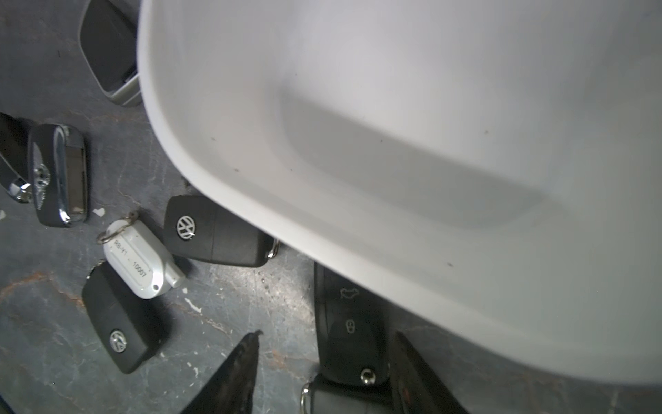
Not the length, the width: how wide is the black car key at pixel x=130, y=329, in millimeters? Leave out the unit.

35

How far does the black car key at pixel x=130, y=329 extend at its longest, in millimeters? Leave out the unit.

65

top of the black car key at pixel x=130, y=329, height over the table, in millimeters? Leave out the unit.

17

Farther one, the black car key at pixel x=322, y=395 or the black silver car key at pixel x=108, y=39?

black silver car key

